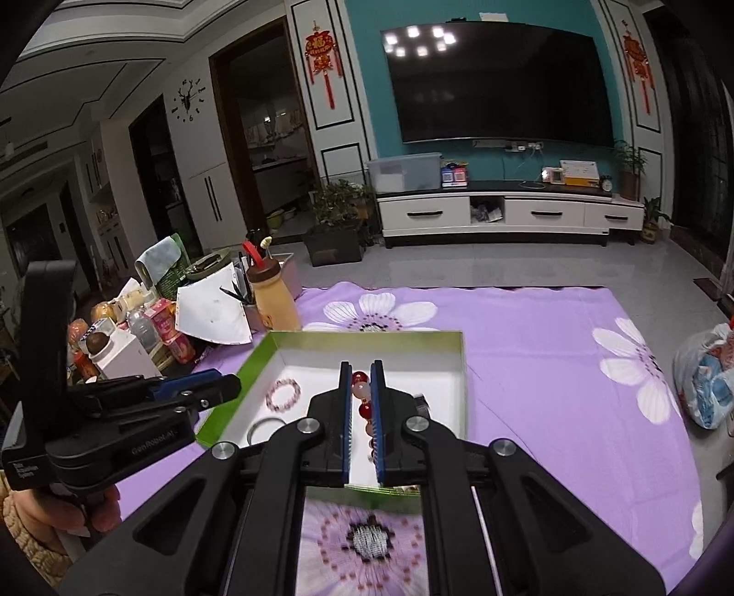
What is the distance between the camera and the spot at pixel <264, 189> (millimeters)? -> 2972
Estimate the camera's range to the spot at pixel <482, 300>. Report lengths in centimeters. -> 49.9
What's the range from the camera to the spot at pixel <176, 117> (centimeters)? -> 203.5
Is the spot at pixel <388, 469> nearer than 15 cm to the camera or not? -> yes
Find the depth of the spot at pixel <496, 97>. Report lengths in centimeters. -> 140.5
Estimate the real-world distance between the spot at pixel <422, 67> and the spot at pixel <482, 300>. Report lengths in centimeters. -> 186.4
